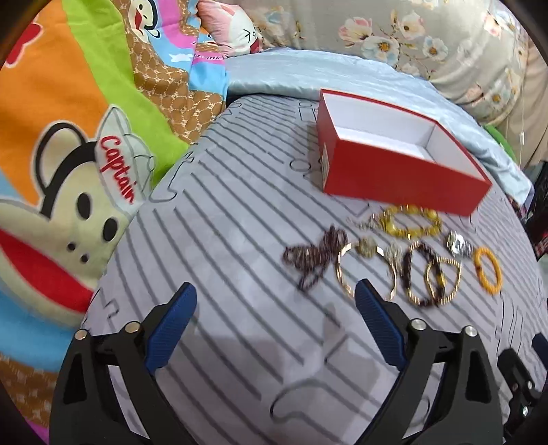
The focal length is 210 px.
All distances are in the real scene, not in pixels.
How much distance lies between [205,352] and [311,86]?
519 mm

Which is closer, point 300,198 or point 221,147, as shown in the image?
point 300,198

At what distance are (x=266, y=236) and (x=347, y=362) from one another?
0.408 feet

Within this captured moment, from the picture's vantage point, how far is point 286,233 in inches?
7.43

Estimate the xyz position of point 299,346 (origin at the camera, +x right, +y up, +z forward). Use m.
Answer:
(0.018, -0.087, 0.128)

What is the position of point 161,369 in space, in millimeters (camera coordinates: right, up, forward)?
(-79, -103, 104)

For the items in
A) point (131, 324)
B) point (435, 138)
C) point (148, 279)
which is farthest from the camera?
point (435, 138)

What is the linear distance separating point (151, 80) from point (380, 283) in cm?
44.0

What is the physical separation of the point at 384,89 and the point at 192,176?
712 millimetres

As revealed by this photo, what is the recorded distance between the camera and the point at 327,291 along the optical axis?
15.7cm

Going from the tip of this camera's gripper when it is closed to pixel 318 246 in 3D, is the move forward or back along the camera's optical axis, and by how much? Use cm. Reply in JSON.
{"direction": "forward", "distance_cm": 5.2}

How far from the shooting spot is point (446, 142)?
24.8cm

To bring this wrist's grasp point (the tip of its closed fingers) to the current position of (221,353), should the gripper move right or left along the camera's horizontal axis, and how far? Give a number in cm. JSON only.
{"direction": "left", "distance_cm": 3.6}

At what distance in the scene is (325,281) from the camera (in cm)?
16.2

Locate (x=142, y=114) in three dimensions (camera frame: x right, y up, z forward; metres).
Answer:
(-0.178, 0.146, 0.217)

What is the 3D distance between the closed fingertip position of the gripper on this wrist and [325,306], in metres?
0.052

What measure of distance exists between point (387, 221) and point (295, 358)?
0.162 meters

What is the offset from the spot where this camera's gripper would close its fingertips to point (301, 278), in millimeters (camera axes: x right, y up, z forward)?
(22, -10, 33)

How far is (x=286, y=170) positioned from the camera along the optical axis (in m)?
0.244

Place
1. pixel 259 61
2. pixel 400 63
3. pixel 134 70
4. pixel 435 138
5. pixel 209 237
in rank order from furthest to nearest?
pixel 400 63
pixel 259 61
pixel 435 138
pixel 134 70
pixel 209 237

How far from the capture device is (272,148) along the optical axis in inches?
10.81

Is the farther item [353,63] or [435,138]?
[353,63]

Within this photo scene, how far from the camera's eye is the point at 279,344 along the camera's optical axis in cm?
12.9

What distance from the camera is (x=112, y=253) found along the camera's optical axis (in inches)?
6.19

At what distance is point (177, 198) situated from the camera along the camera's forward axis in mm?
204

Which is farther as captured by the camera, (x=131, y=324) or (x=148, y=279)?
(x=148, y=279)

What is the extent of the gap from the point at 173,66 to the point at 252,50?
0.697 metres
